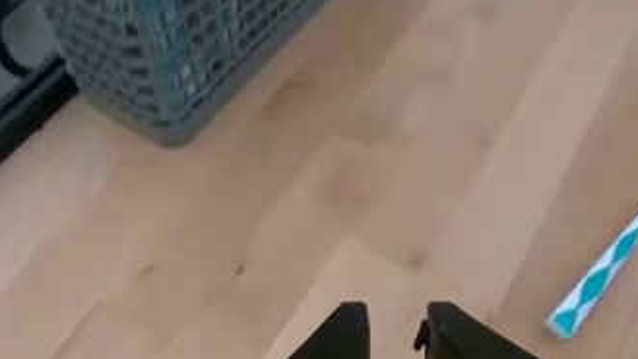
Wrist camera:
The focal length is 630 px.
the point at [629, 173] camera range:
38.1cm.
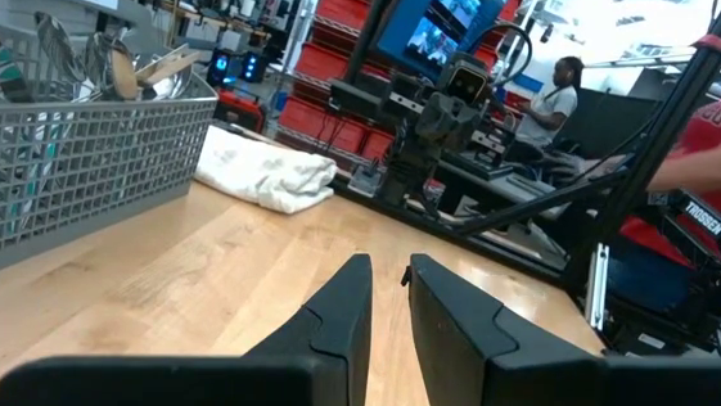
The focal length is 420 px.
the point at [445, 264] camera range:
65.6cm.
